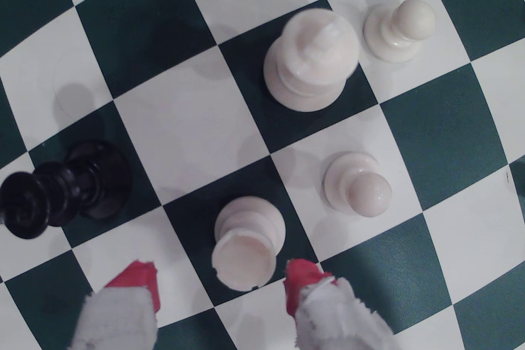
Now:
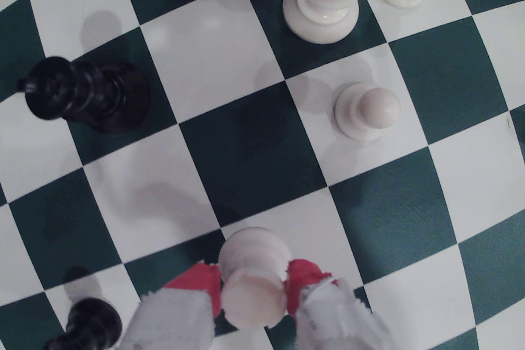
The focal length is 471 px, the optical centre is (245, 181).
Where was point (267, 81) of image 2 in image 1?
[251, 156]
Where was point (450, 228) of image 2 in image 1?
[444, 291]
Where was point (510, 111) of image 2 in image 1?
[510, 164]
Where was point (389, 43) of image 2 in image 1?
[380, 104]
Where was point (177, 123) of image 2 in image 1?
[161, 205]
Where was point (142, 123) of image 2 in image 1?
[126, 205]
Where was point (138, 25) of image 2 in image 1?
[111, 98]
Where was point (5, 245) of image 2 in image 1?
[6, 319]
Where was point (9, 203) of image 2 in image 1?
[4, 282]
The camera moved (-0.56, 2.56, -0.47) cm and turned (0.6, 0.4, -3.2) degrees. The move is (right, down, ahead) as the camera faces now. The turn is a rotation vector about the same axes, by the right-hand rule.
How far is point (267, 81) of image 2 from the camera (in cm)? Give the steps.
Match in image 1: (251, 156)
Lens distortion: small
Corrected for the turn = (251, 156) rotated by (-0.6, -0.4, 3.2) degrees = (249, 161)
Shift in y = 161 - 81 = 80 px
Pixels from centre = 161 - 181 = -20 px
Depth = (focal length × move down - pixels from centre × move ahead) / shift = (471 × 2.56 - (-20) × (-0.47)) / 80 = (1205.76 - 9.4) / 80 = 1196.36 / 80 = 15.0 cm
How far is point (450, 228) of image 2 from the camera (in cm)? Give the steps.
Match in image 1: (444, 291)
Lens distortion: too large to triangulate
Depth by eye ≈ 14.4 cm
